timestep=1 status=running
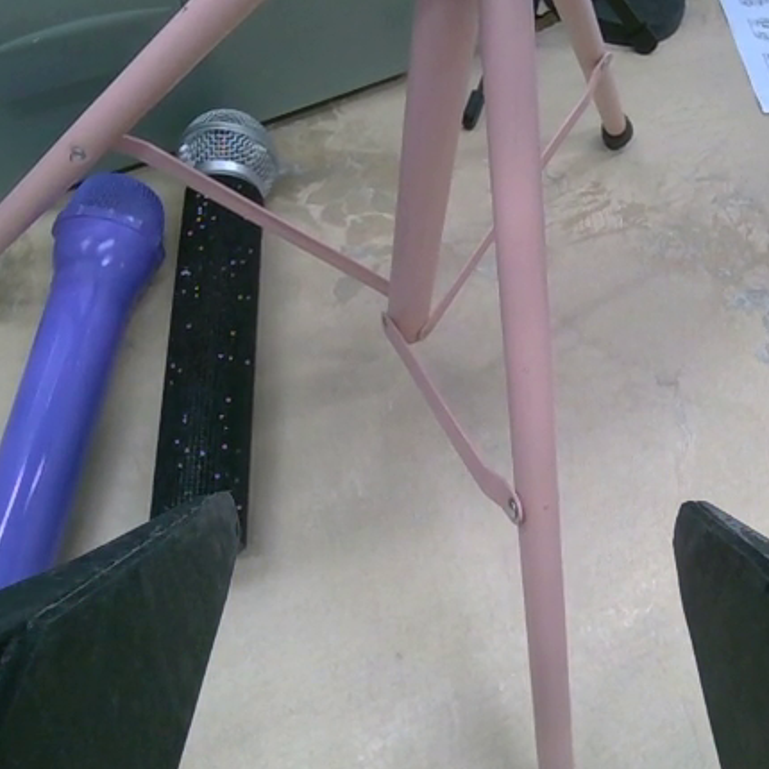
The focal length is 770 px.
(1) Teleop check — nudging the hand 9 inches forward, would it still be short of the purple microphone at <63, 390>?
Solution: Nope
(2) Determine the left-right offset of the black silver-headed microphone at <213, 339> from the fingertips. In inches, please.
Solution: 4.7 to the left
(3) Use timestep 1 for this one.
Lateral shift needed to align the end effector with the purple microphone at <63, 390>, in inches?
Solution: 6.9 to the left
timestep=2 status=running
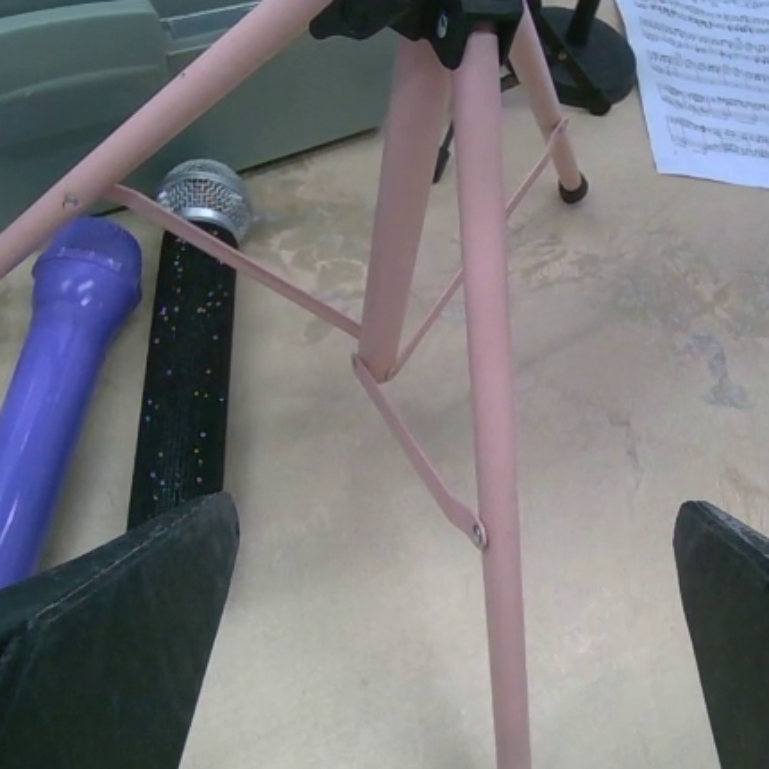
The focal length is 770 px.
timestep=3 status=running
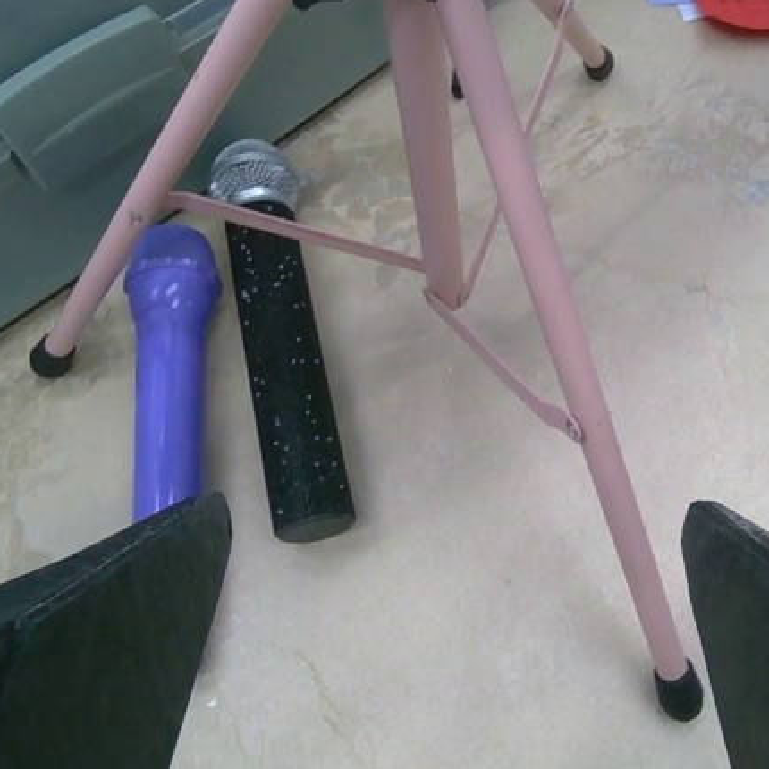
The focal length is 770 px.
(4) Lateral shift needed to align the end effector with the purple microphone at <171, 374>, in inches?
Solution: 6.1 to the left
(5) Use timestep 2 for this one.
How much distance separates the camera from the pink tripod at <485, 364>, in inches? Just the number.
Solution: 9.3
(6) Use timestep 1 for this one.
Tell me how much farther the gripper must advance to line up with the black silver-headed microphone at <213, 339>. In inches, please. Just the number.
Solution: 6.6
